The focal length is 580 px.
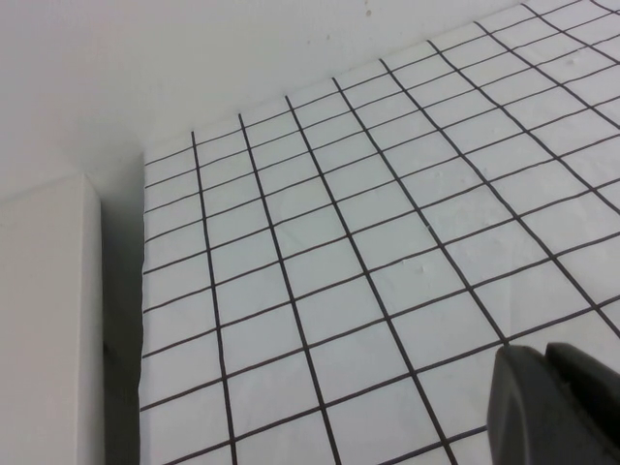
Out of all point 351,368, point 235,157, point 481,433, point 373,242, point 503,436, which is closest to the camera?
point 503,436

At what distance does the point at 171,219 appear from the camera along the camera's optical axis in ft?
1.575

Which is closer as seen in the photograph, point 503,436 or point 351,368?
point 503,436

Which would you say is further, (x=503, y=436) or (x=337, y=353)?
(x=337, y=353)

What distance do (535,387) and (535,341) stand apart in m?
0.226

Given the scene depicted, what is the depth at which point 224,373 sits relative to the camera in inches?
13.46

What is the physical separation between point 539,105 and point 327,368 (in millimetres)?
274

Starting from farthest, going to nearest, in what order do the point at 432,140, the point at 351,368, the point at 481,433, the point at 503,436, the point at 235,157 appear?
1. the point at 235,157
2. the point at 432,140
3. the point at 351,368
4. the point at 481,433
5. the point at 503,436

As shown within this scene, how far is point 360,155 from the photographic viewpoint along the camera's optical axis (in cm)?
47.2

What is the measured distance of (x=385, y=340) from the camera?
328mm

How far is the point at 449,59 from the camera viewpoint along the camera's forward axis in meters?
0.549

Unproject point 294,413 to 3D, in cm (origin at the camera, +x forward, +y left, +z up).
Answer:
(30.9, 0.6, -9.1)

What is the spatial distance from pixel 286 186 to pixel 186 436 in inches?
8.61

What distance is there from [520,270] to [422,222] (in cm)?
7.7

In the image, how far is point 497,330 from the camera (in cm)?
31.1

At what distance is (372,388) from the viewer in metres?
0.306

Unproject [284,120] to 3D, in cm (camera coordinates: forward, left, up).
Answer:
(55.2, 2.1, 11.3)

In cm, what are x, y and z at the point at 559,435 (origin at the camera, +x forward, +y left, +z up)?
(7.9, -3.4, -2.6)

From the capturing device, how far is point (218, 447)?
30.7cm

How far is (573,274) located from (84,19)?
0.419 metres

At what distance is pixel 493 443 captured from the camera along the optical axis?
11.1cm

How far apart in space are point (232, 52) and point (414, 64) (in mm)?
173

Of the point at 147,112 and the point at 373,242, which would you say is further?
the point at 147,112
